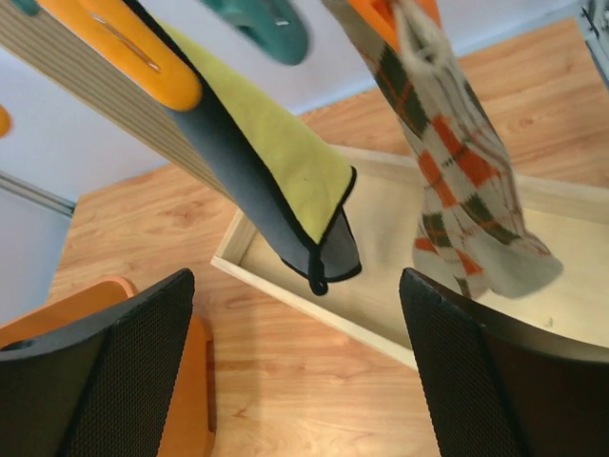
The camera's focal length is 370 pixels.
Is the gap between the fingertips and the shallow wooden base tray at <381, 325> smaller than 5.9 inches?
nope
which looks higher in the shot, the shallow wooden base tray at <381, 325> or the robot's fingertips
the robot's fingertips
